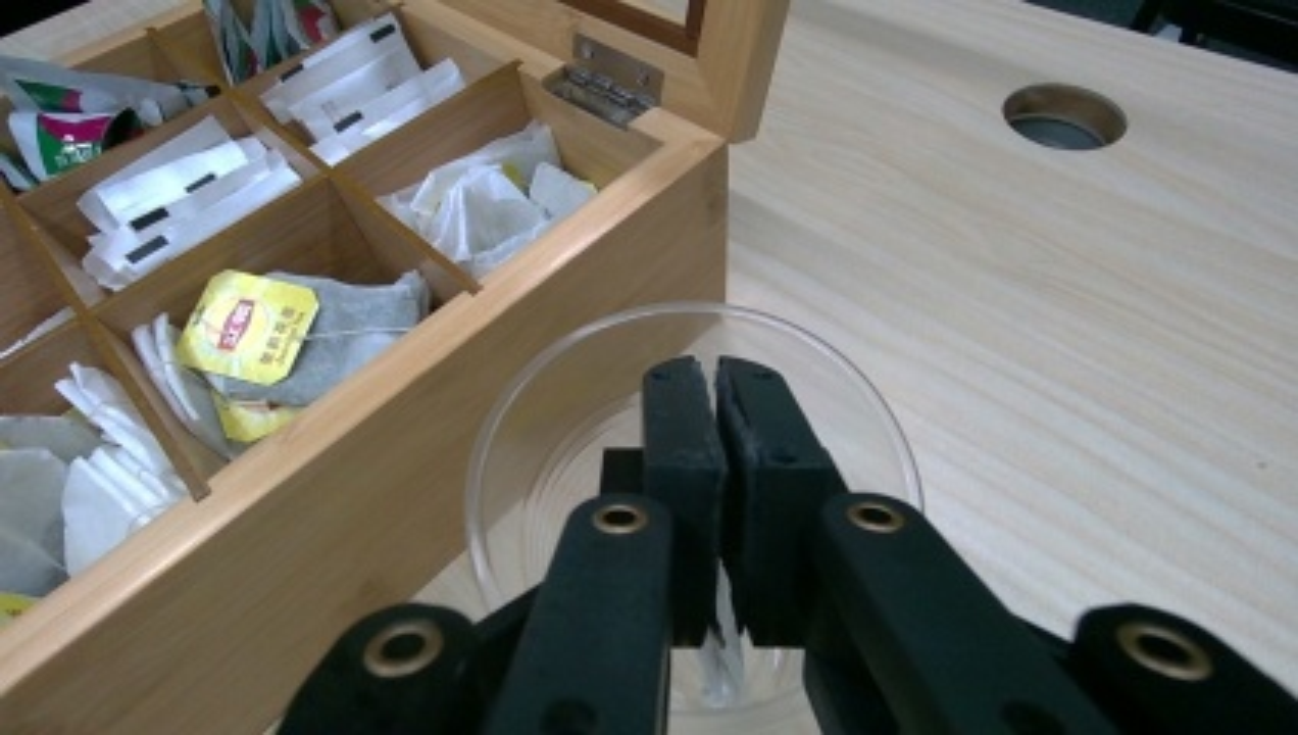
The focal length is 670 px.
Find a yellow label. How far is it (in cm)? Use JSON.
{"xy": [255, 313], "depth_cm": 17.4}
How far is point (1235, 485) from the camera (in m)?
0.187
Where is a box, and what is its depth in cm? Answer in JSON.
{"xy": [172, 644], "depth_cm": 13.4}
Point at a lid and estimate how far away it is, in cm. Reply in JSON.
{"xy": [705, 41], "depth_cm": 17.7}
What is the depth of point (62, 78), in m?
0.218
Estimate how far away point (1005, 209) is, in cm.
26.2
